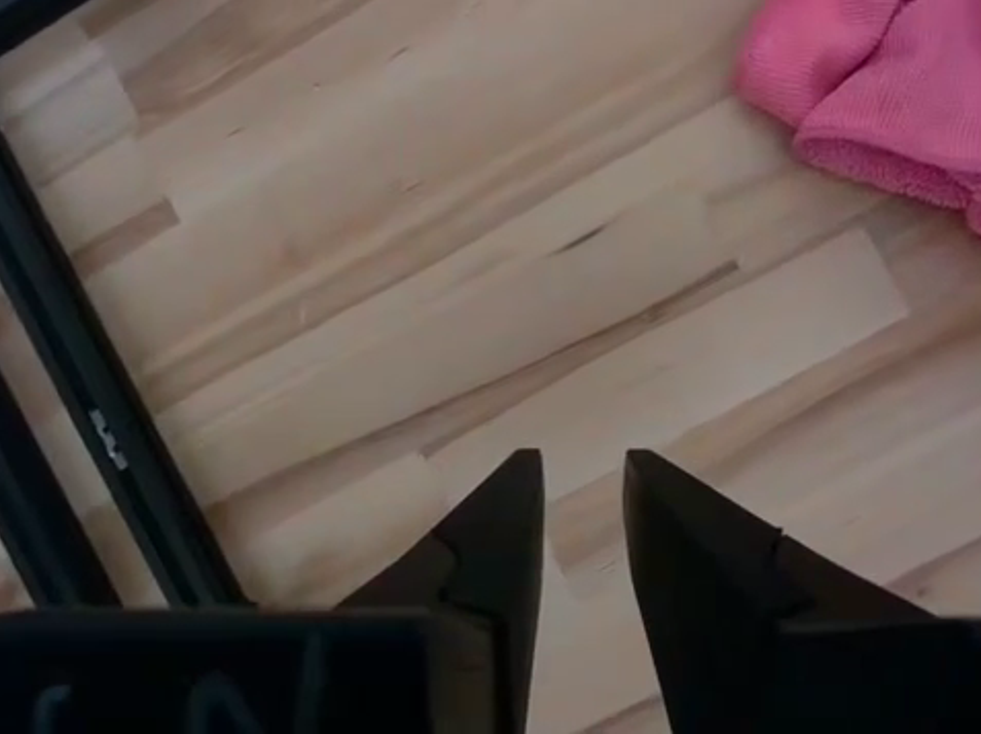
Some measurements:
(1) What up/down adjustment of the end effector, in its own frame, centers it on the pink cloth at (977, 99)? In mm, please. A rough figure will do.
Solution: Up by 66 mm
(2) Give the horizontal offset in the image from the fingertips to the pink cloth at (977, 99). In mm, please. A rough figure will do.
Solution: Right by 150 mm
